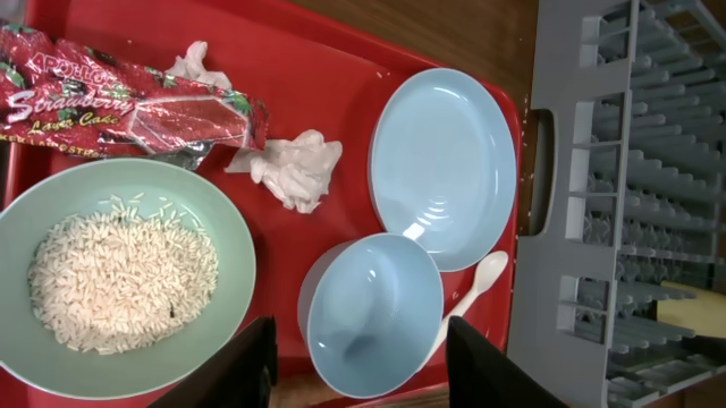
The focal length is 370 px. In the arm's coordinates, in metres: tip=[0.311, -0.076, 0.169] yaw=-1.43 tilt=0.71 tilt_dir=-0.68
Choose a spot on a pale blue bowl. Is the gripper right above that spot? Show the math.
Pale blue bowl: pixel (371, 294)
Going straight down, the gripper lands at: (230, 260)
Offset right in the picture ≈ 0.123 m
Offset up in the picture ≈ -0.041 m
Picture right, in the arm's axes = (cos(yaw), sin(yaw)) = (cos(-1.43), sin(-1.43)) = (0.140, -0.990)
Picture up, in the arm's axes = (-sin(yaw), cos(yaw)) = (0.990, 0.140)
Move = offset right × picture right + offset up × picture up = 0.123 × (0.140, -0.990) + (-0.041) × (0.990, 0.140) = (-0.023, -0.128) m
Target = tip + move = (0.311, -0.076) + (-0.023, -0.128) = (0.288, -0.204) m
Distance to move = √((-0.023)² + (-0.128)²) = 0.130 m
Lined up (within 0.02 m)? 0.130 ≥ 0.02, so no
